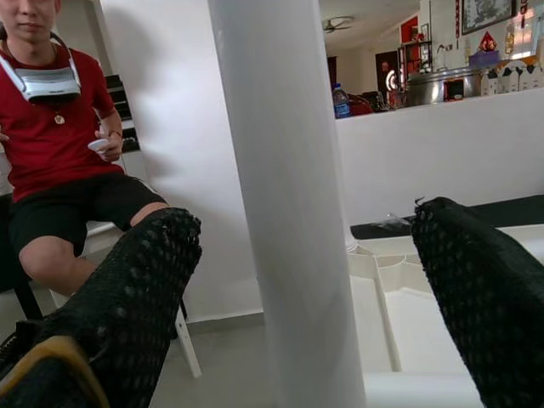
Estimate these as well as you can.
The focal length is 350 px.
In this image, the depth of the spot at <119, 218> is roughly 1030 millimetres.
In this image, the depth of the red shirt at <59, 144> is roughly 1078 millimetres.
In this image, the depth of the spot at <397, 332> is roughly 326 millimetres.
In this image, the depth of the spot at <463, 243> is roughly 76 millimetres.
In this image, the depth of the spot at <499, 369> is roughly 65 millimetres.
